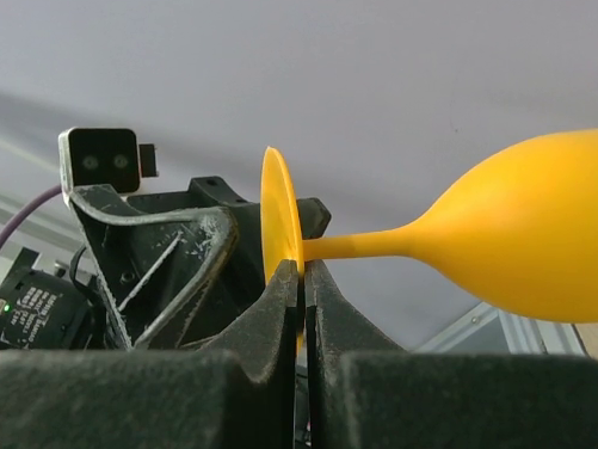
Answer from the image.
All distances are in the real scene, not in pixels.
Input: Measure point column 322, row 24 to point column 14, row 136, straight line.
Output: 0.448 m
Input: Looking at this photo, what's the depth of point column 230, row 10?
Output: 0.470 m
Input: I need to know if point column 245, row 336 is closer than 0.1 m to the camera. True or false?
Output: true
Input: How much farther off is point column 405, row 136 than point column 97, row 216?
Output: 0.311 m
